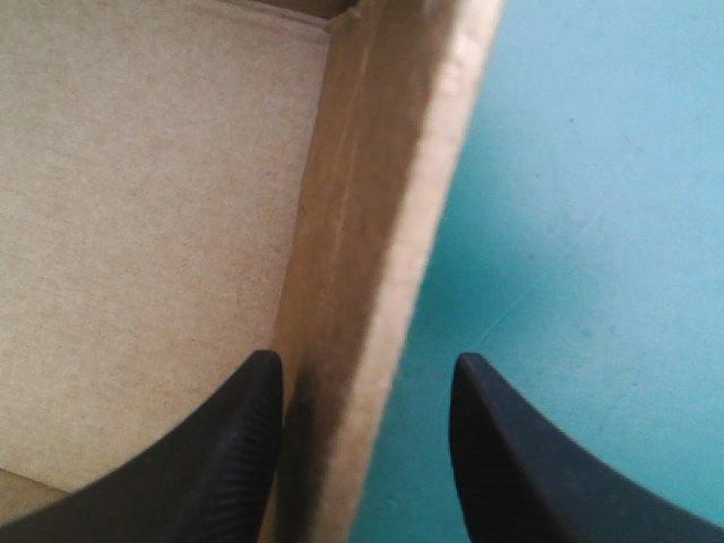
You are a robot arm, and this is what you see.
Query: Tell me how far into the scene the spot at (438, 74) sits, measured from the camera. A rough figure will do. Use a full sentence.
Result: The camera sees the spot at (438, 74) at a depth of 0.08 m.
Query: Does the gap between the lens and the teal-green tabletop at (588, 170) exceed 0.23 m?
Result: no
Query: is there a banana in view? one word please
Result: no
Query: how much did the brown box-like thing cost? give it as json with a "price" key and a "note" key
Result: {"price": null, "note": "can't tell the price from a photo"}
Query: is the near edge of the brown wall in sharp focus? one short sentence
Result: no, the near edge of the brown wall looks blurry.
